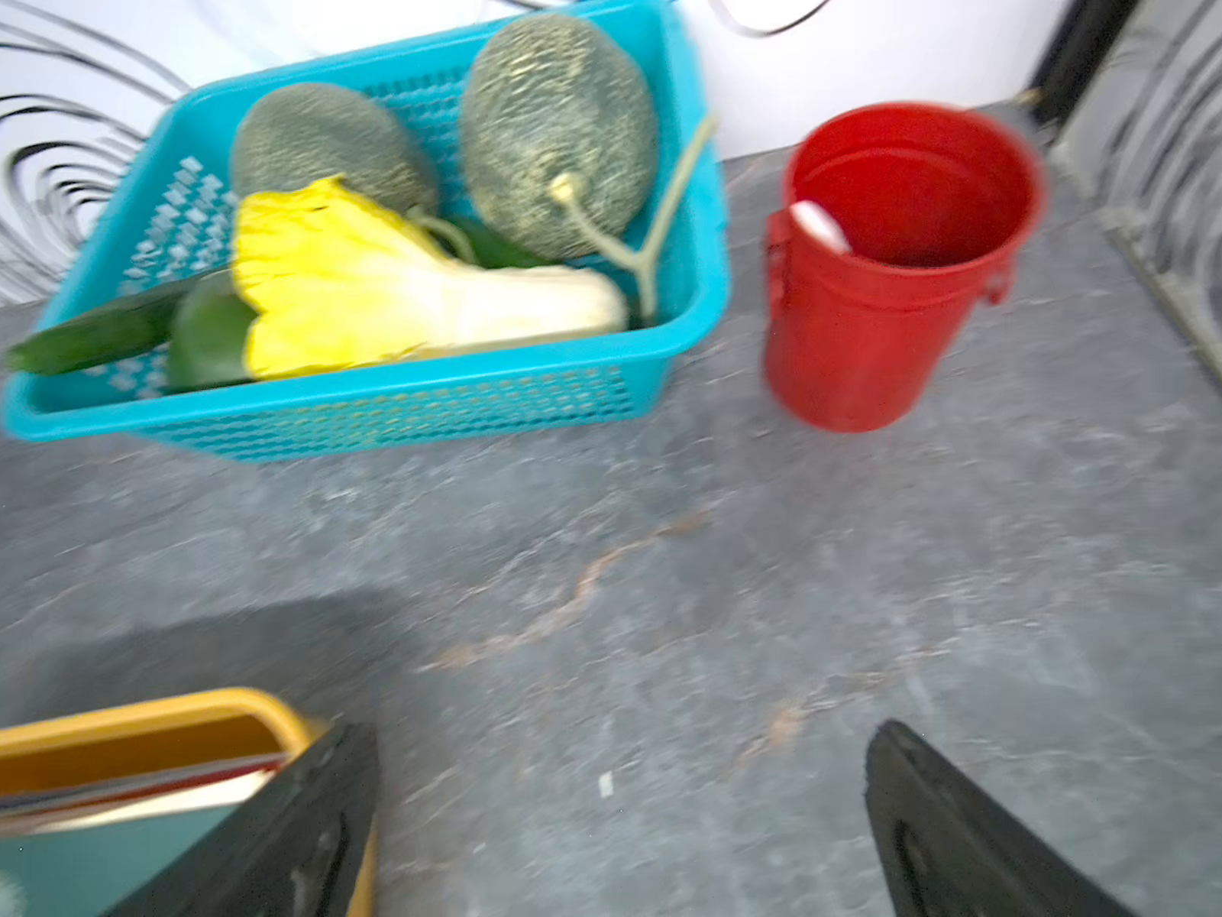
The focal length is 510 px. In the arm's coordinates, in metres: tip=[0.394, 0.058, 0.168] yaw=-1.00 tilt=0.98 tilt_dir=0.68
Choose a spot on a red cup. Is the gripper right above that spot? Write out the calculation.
Red cup: pixel (869, 350)
Spot straight below the gripper: (679, 757)
Offset right in the image ≈ 0.098 m
Offset up in the image ≈ 0.151 m
Image right, in the arm's axes = (cos(yaw), sin(yaw)) = (cos(-1.00), sin(-1.00)) = (0.540, -0.841)
Image up, in the arm's axes = (-sin(yaw), cos(yaw)) = (0.841, 0.540)
Move = offset right · image right + offset up · image up = 0.098 · (0.540, -0.841) + 0.151 · (0.841, 0.540) = (0.180, -0.001) m
Target = tip + move = (0.394, 0.058) + (0.180, -0.001) = (0.574, 0.057) m
Length of the move = √(0.180² + (-0.001)²) = 0.180 m
Lined up (within 0.02 m)? 0.180 ≥ 0.02, so no
